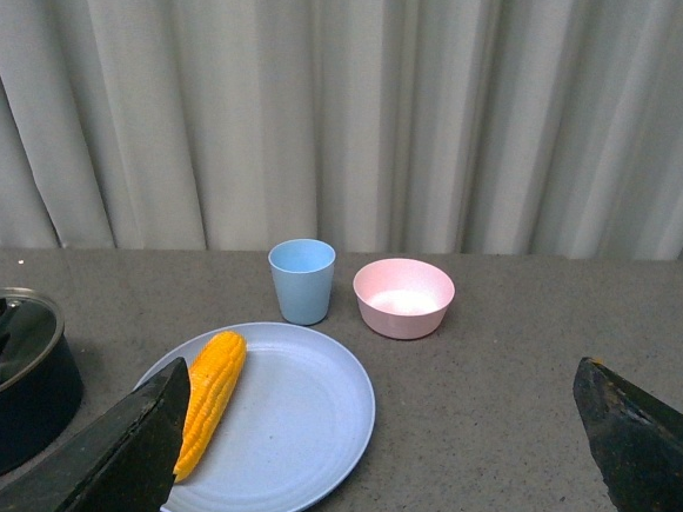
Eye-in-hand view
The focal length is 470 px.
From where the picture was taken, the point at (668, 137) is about 0.647 m away.
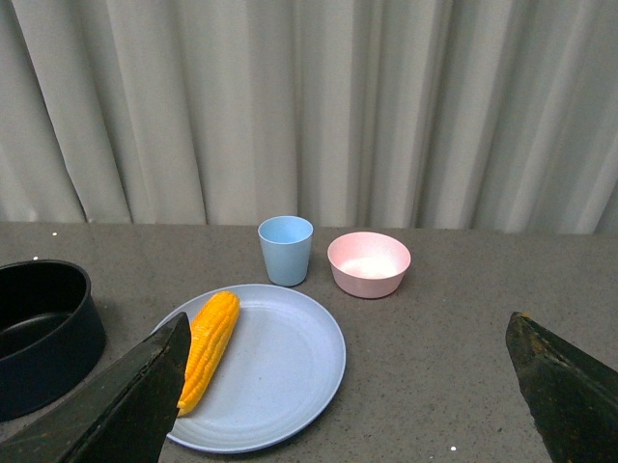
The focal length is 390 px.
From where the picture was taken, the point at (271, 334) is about 0.473 m away.
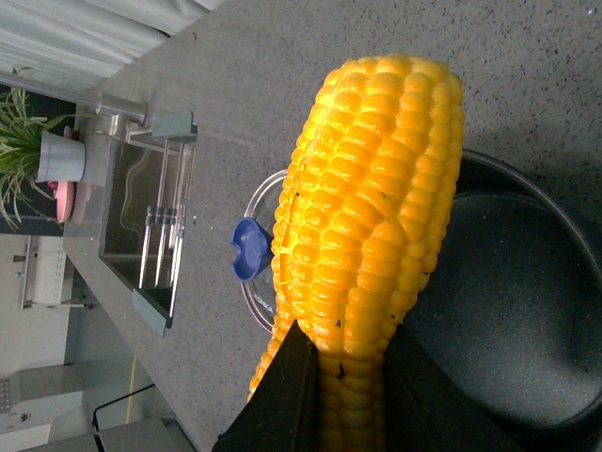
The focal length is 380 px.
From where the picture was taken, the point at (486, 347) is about 0.225 m away.
